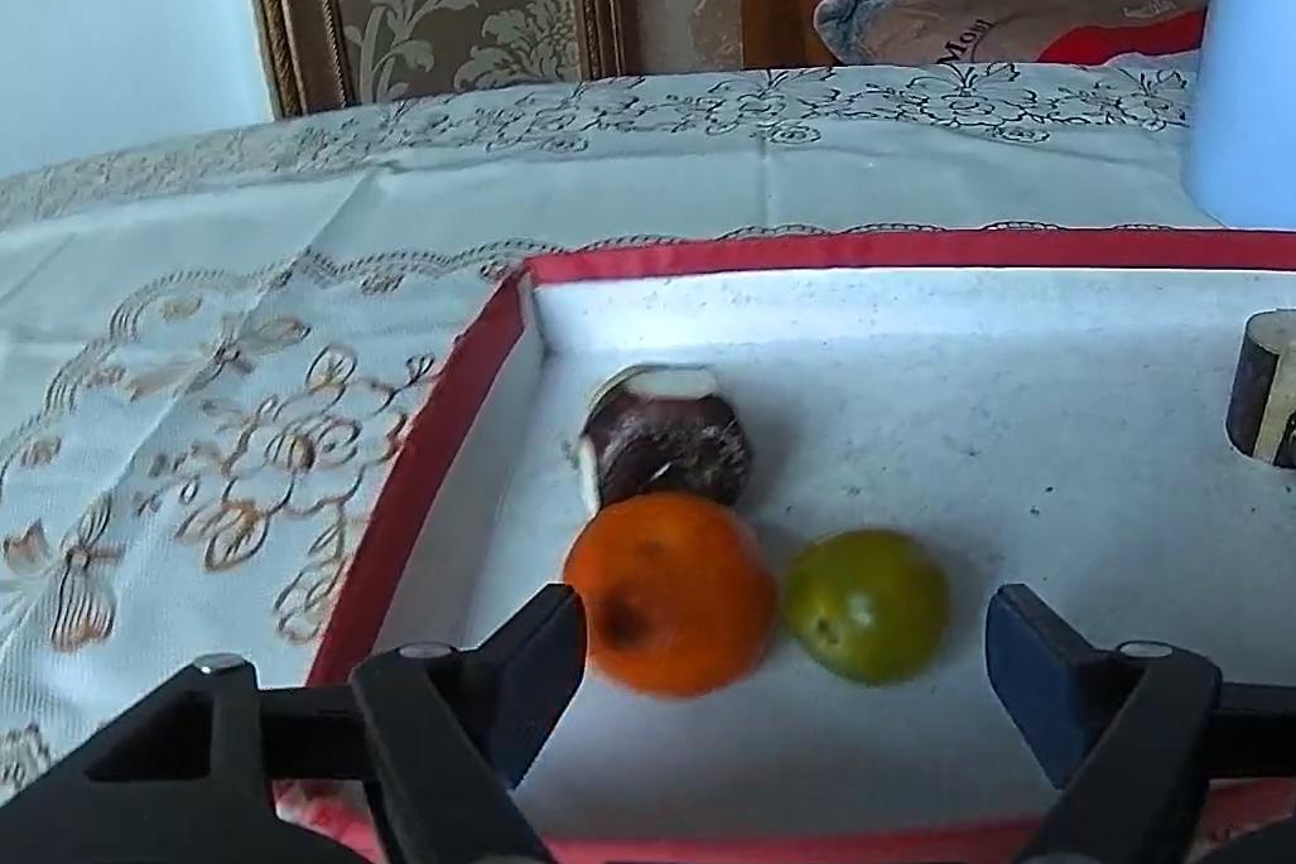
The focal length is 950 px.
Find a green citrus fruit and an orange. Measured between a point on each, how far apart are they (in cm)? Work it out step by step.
Green citrus fruit: pixel (863, 598), depth ≈ 17.7 cm
Orange: pixel (674, 582), depth ≈ 17.8 cm
Gap across the image ≈ 3.6 cm
Depth gap = 17.8 - 17.7 = 0.1 cm
Total distance = sqrt(gap across the image^2 + depth gap^2) = sqrt(3.6^2 + 0.1^2) = 3.6 cm
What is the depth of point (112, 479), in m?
0.249
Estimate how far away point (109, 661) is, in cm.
18.8
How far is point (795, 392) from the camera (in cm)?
27.8
